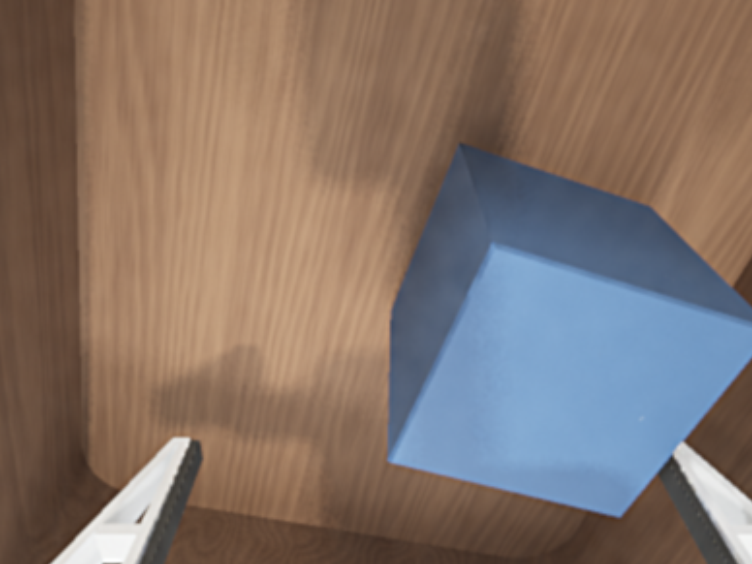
Question: fingertips to the block under 7 centimetres? Reply YES or NO.
Answer: YES.

Question: Would the hand remain short of the bin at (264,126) following a 7.4 centimetres forward move along its axis? Reply YES or NO.
Answer: NO.

Question: Tell me how far the end effector's fingertips are from the spot at (216,121). (Unit: centimeters)
Answer: Approximately 7.8 centimetres.

